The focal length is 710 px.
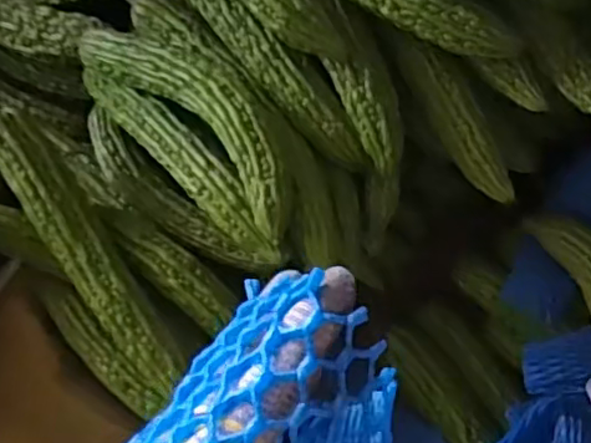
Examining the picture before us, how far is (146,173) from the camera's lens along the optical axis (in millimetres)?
679

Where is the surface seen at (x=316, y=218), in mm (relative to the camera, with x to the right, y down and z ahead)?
(19, -2, 559)

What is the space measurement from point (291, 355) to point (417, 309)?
0.440 m

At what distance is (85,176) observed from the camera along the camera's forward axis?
723 millimetres

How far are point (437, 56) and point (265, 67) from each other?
13.6cm

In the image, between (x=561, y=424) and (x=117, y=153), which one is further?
(x=117, y=153)

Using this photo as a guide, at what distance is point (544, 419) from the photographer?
0.578 m

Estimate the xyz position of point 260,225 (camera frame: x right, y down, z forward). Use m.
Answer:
(-0.023, 0.004, 0.540)

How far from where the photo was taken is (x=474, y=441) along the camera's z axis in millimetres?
614

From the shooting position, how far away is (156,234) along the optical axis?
64.4 centimetres

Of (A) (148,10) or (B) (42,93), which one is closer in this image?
(A) (148,10)

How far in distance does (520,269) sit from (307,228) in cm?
19.7

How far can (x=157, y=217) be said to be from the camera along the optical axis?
656 mm

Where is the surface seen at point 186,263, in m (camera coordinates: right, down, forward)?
(-0.090, 0.037, 0.631)

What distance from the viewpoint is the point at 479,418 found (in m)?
0.624

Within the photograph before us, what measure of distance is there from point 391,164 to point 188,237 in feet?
0.652

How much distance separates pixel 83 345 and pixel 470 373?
34.4cm

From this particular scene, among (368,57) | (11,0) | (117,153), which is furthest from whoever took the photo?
(11,0)

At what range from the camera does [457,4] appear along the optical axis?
50.8cm

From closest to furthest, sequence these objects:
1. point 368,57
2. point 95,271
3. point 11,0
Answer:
1. point 368,57
2. point 95,271
3. point 11,0

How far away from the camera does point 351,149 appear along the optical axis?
0.569m

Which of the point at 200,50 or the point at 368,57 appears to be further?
the point at 200,50

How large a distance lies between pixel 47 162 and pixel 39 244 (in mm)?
73
